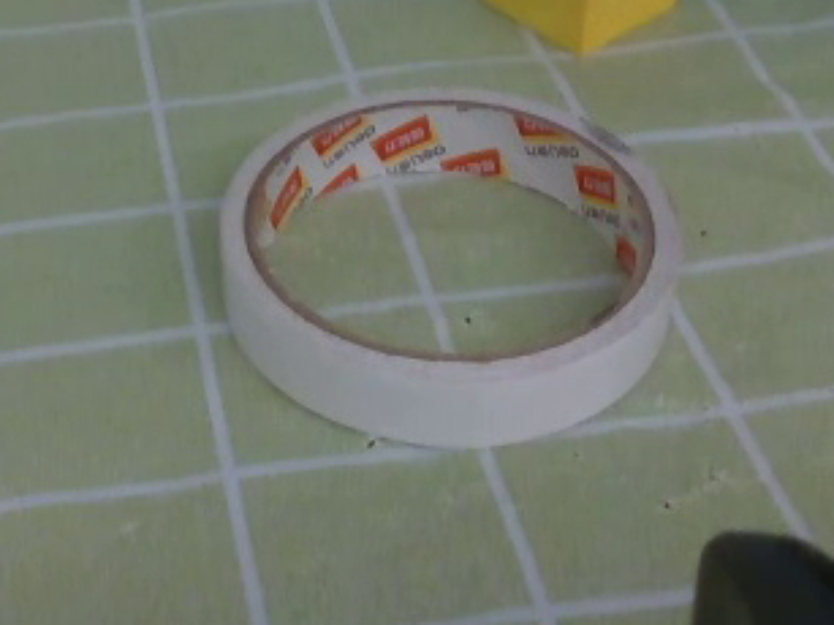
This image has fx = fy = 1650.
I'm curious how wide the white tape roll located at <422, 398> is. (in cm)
9.5
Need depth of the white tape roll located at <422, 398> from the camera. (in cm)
32.9
